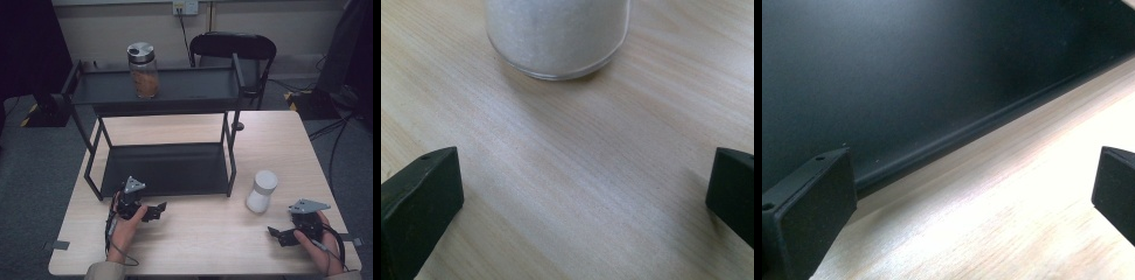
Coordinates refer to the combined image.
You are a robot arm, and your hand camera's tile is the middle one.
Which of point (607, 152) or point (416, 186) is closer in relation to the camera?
point (416, 186)

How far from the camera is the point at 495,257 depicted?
0.113 m

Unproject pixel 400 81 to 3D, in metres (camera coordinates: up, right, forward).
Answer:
(0.037, -0.106, 0.158)

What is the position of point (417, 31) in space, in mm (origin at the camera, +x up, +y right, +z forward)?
(79, -108, 179)

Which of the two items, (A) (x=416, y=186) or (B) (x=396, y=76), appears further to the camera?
(B) (x=396, y=76)

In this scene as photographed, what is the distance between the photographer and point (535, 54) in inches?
5.32

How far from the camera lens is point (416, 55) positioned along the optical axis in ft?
0.551

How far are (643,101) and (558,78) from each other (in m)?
0.053

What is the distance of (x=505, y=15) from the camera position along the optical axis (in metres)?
0.123

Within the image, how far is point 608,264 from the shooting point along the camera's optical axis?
11.3 centimetres

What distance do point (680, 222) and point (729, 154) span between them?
0.167ft

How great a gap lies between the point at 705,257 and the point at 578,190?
0.212ft

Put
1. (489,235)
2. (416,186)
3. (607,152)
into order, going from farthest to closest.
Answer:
(607,152)
(489,235)
(416,186)

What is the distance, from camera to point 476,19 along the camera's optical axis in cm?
18.7

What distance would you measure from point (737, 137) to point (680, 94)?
39mm

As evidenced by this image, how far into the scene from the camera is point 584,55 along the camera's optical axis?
0.138m

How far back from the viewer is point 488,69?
0.164m
